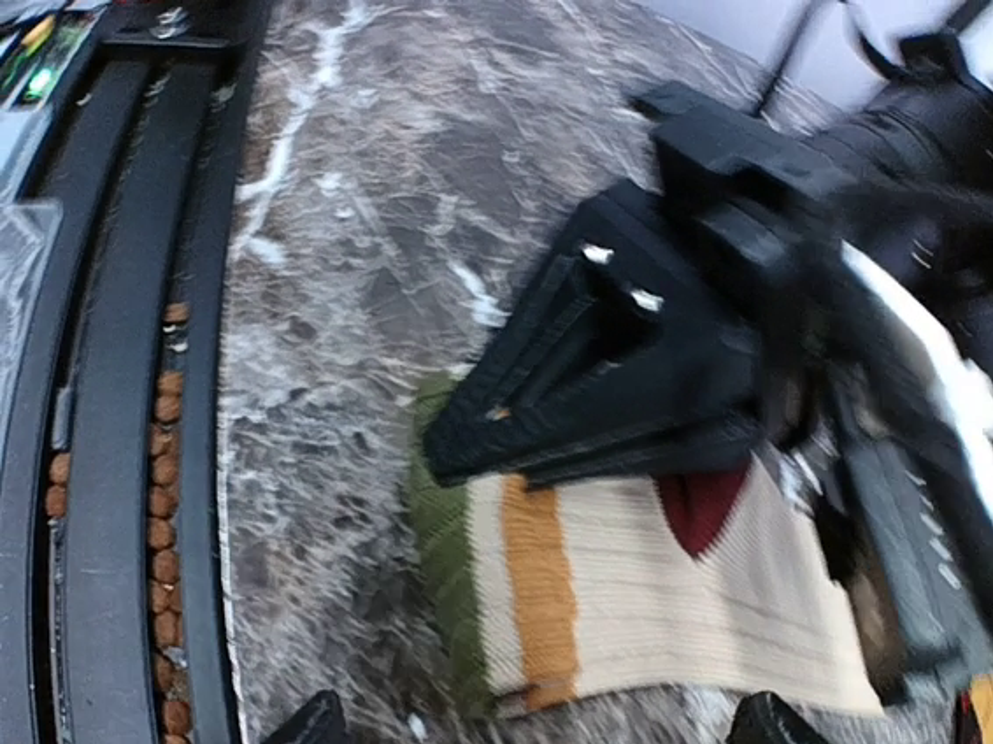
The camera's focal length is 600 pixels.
Operator: A list of the two items meant to run from left to right was accidentally written right to left. Which item heads that mistaken list, the bundled striped sock @ x=571, y=595 or the black edge rail @ x=107, y=648? Answer in JSON.
Robot: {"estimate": "the bundled striped sock"}
Operator: From the camera's view, which side of the bundled striped sock @ x=571, y=595 should you push, left or right, to slide it toward the black edge rail @ x=107, y=648? Answer in JSON.
Robot: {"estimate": "right"}
